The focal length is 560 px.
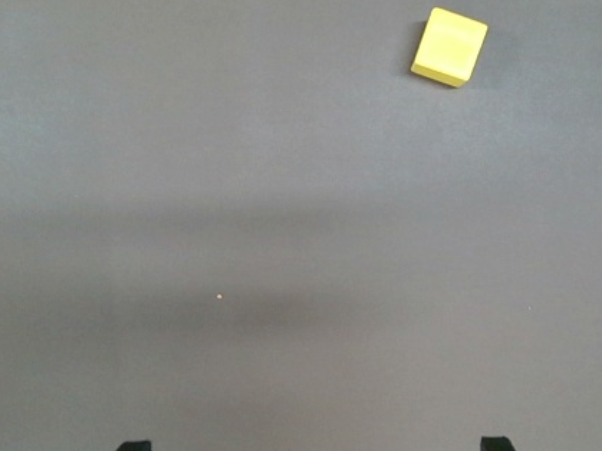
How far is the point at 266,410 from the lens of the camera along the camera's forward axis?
58.7cm

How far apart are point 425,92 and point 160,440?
45.7 cm

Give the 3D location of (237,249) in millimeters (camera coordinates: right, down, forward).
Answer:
(-63, 24, 569)

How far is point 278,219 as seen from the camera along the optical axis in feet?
1.837

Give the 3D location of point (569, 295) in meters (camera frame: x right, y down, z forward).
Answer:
(0.269, 0.070, 0.532)

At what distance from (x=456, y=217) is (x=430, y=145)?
0.075 meters

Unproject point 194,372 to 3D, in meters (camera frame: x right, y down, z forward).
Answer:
(-0.111, 0.155, 0.591)

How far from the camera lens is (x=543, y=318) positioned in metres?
0.538

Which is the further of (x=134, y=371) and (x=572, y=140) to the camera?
(x=134, y=371)

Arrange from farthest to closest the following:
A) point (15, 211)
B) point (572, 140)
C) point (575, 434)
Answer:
point (15, 211) → point (575, 434) → point (572, 140)

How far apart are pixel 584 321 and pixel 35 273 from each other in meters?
0.565

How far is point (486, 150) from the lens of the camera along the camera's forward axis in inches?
20.71

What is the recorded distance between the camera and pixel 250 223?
56.4 centimetres

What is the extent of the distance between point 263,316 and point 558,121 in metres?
0.349

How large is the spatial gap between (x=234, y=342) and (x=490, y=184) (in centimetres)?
30.4

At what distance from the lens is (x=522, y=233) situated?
53.1 cm

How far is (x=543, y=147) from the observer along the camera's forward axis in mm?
518

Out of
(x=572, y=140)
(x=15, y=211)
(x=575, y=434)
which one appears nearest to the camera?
(x=572, y=140)

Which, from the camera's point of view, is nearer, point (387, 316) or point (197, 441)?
point (387, 316)

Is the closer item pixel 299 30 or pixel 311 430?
pixel 299 30

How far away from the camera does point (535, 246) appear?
0.530 meters

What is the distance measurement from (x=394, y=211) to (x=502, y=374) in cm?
20.2

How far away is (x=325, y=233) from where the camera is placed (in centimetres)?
55.6
